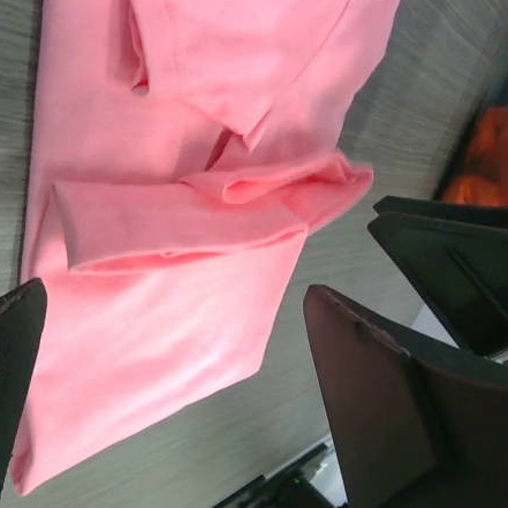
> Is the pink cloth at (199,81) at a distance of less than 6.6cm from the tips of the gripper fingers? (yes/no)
no
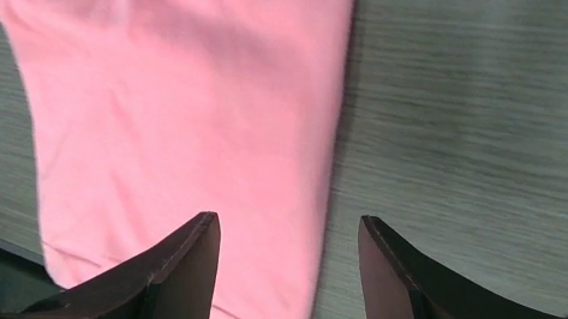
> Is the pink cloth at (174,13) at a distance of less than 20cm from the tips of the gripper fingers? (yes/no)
yes
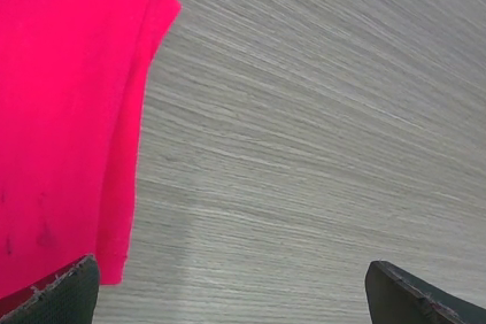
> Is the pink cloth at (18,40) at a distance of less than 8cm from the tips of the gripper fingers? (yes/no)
no
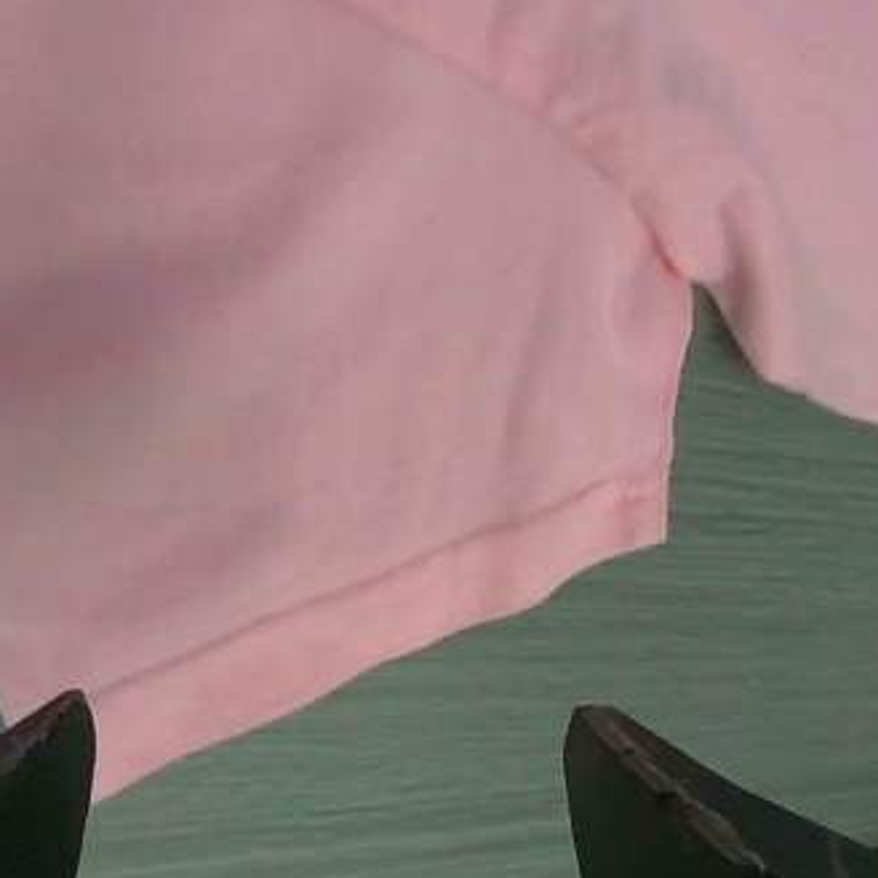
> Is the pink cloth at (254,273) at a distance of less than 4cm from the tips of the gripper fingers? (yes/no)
no
